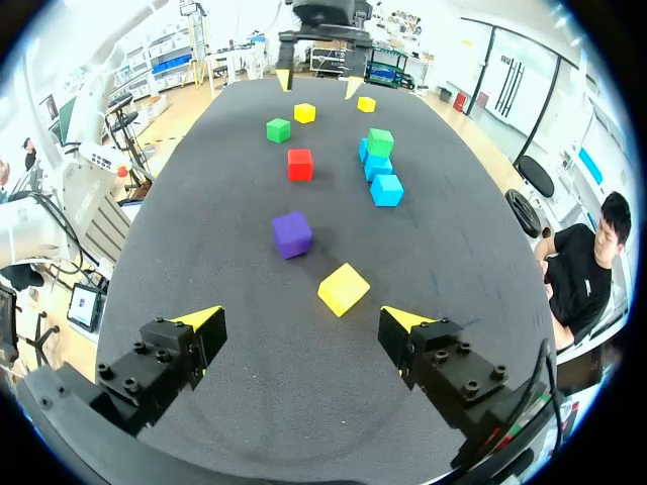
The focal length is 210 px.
Q: If a printer prints this photo starting from its bottom edge, which of the yellow cube at pixel x=345, y=287 or the blue cube at pixel x=387, y=191 gets printed first?
A: The yellow cube.
Q: If a scanner read this picture from top to bottom, which of the green cube at pixel x=380, y=138 or the yellow cube at pixel x=345, y=287 would get scanned first?
A: The green cube.
